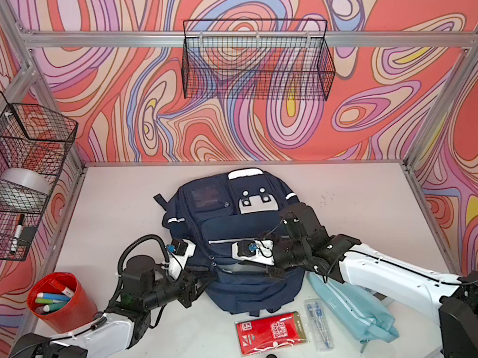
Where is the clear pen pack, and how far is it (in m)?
(315, 311), 0.885 m
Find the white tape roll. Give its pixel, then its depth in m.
(40, 180), 0.758 m
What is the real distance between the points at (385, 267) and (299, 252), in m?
0.19
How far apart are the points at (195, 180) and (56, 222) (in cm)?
47.1
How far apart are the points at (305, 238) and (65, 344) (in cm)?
43.5
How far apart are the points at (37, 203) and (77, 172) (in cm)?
54.4
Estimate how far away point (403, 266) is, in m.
0.54
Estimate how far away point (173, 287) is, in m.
0.76
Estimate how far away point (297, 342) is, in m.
0.84
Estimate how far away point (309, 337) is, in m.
0.85
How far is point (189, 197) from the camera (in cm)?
102.4
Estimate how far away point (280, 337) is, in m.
0.84
